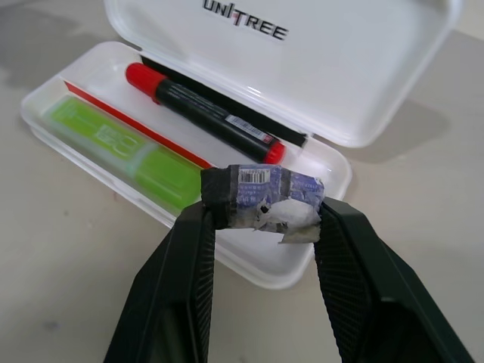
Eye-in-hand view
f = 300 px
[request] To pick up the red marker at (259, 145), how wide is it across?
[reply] My estimate is 1.6 centimeters.
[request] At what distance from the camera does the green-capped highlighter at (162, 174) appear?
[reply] Estimated at 16.4 centimeters.
